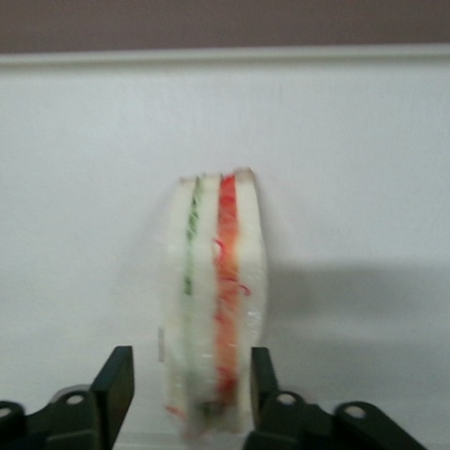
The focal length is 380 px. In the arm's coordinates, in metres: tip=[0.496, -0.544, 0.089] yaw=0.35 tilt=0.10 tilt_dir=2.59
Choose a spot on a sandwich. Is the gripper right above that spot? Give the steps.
Sandwich: at (210, 296)
Where the gripper would land: (200, 343)
Gap right in the image: about 0.005 m
Gap up in the image: about 0.024 m
Image right, in the arm's axes = (cos(yaw), sin(yaw)) = (cos(0.35), sin(0.35)) = (0.939, 0.343)
Image up, in the arm's axes = (-sin(yaw), cos(yaw)) = (-0.343, 0.939)
Move = gap right * image right + gap up * image up = 0.005 * (0.939, 0.343) + 0.024 * (-0.343, 0.939) = (-0.004, 0.024) m
New position = tip + move = (0.496, -0.544) + (-0.004, 0.024) = (0.492, -0.520) m
Length of the move = sqrt((-0.004)^2 + 0.024^2) = 0.024 m
Lined up (within 0.02 m)? 0.024 >= 0.02, so no
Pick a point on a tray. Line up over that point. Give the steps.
Tray: at (397, 147)
Where the gripper would land: (200, 343)
Gap right in the image: about 0.115 m
Gap up in the image: about 0.103 m
Image right, in the arm's axes = (cos(yaw), sin(yaw)) = (cos(0.35), sin(0.35)) = (0.939, 0.343)
Image up, in the arm's axes = (-sin(yaw), cos(yaw)) = (-0.343, 0.939)
Move = gap right * image right + gap up * image up = 0.115 * (0.939, 0.343) + 0.103 * (-0.343, 0.939) = (0.073, 0.136) m
New position = tip + move = (0.496, -0.544) + (0.073, 0.136) = (0.569, -0.408) m
Length of the move = sqrt(0.073^2 + 0.136^2) = 0.154 m
Lined up before the move (within 0.02 m)? 0.154 >= 0.02, so no
